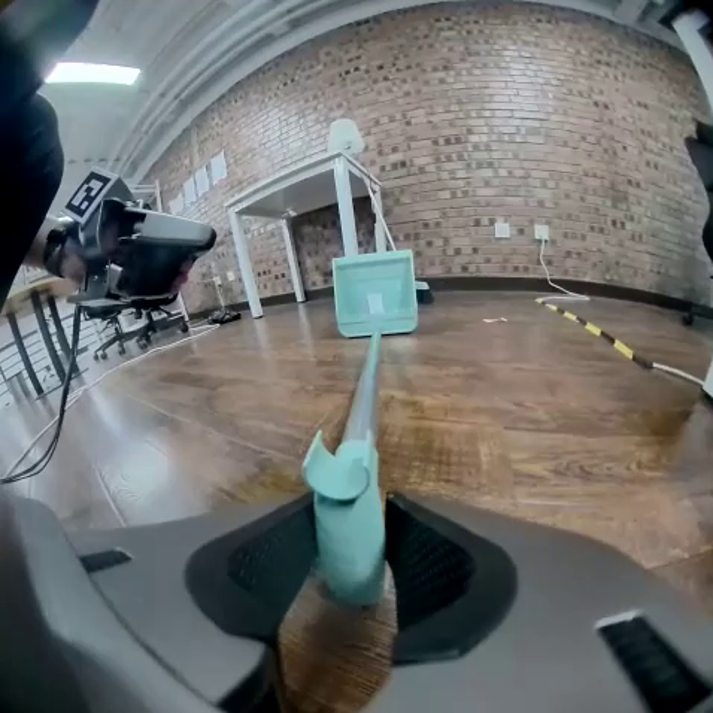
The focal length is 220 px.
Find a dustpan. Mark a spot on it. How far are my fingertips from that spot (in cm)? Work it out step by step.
Where the fingertips would meet: pixel (345, 483), depth ≈ 10.7 cm
Dustpan: pixel (376, 297), depth ≈ 64.9 cm
Ahead = object depth - fingertip depth = 64.9 - 10.7 = 54.2 cm
Right of the fingertips ≈ 5.8 cm
Down from the fingertips ≈ -29.5 cm
Total distance = sqrt(ahead^2 + right^2 + down^2) = sqrt(54.2^2 + 5.8^2 + (-29.5)^2) = 62.0 cm
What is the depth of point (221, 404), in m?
0.36
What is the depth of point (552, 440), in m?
0.19
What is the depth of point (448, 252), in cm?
125.4
